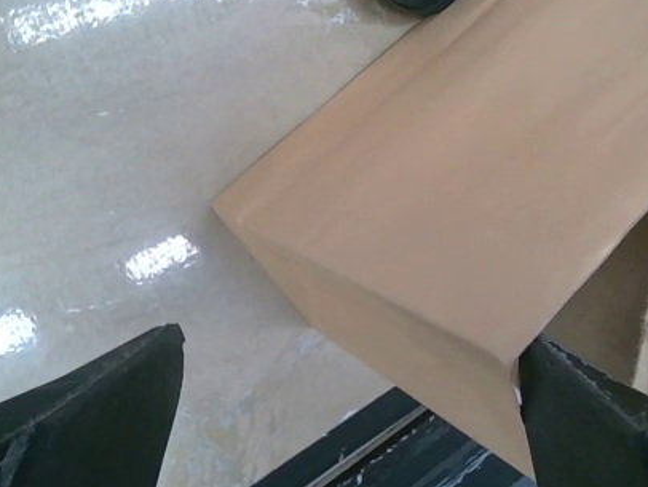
Q: is the camera less than 300 millimeters away from the spot at 335,40
A: no
Q: What's the depth to the spot at 163,35 in millimeters?
A: 342 millimeters
Q: Does the gap between the lens and the spot at 527,455 exceed 100 millimeters?
A: yes
Q: What is the true 3D distance from the spot at 163,35 to the spot at 426,334 in millimeters?
A: 244 millimeters
Q: What's the camera depth reading for the spot at 182,251 in millimeters?
A: 369 millimeters
Q: Note to self: check how much farther the spot at 304,227 is from the camera than the spot at 508,372. Measure in millimeters.
A: 120 millimeters
